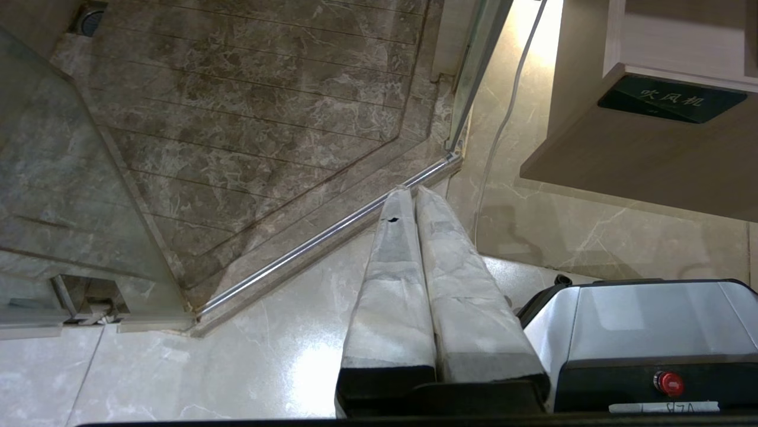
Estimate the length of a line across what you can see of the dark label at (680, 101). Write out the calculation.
Real size ≈ 9.5 cm
Edge pixels: (608, 90), (729, 109)
Size in pixels = √((729 − 608)² + (109 − 90)²) = 122 px
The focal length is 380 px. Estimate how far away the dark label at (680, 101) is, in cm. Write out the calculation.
Depth = focal length × real size / size in pixels = 380 × 9.5 / 122 = 29.6 cm
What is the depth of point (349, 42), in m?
0.776
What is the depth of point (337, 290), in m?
0.664
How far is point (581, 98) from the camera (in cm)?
38.6
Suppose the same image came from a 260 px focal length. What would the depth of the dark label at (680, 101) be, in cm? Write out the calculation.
Depth = focal length × real size / size in pixels = 260 × 9.5 / 122 = 20.2 cm
